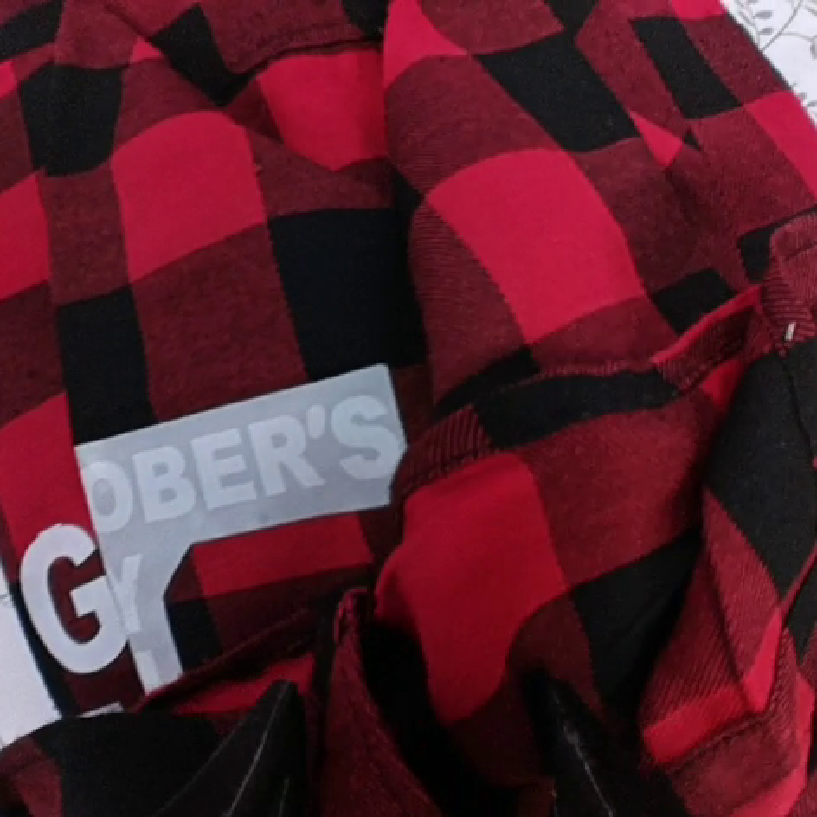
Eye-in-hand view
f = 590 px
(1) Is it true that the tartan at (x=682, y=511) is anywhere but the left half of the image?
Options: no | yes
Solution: yes
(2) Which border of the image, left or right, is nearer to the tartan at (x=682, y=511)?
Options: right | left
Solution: right
